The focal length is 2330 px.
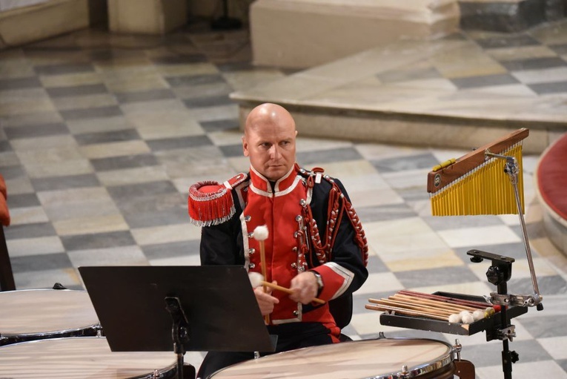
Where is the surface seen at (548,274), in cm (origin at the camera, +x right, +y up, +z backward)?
(128, -41, -1119)

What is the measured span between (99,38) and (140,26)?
43 centimetres

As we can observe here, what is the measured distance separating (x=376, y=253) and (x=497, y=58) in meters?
6.17

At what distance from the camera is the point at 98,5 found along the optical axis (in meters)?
23.6

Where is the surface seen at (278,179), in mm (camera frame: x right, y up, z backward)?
(-16, 33, -7371)

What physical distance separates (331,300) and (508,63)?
10.2 metres

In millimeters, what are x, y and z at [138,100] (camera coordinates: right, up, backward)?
(-1134, 694, -18172)

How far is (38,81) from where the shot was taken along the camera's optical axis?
1961cm

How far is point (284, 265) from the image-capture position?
7344 millimetres

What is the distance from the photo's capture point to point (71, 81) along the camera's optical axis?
19.5m

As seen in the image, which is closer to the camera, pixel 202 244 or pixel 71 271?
pixel 202 244

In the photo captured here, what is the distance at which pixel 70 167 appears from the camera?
15195 millimetres

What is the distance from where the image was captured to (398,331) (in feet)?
33.6

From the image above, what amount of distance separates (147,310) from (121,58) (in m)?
14.7

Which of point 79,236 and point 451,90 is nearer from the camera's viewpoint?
point 79,236

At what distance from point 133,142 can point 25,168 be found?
1126 millimetres

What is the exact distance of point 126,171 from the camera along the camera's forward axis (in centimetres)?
1490

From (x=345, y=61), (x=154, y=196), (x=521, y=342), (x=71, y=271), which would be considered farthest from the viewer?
(x=345, y=61)

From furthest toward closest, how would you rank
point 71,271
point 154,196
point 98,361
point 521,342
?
point 154,196, point 71,271, point 521,342, point 98,361

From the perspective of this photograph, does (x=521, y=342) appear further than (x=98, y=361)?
Yes

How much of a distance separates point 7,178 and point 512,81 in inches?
154

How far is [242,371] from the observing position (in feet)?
21.0

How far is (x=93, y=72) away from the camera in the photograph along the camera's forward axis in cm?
1998
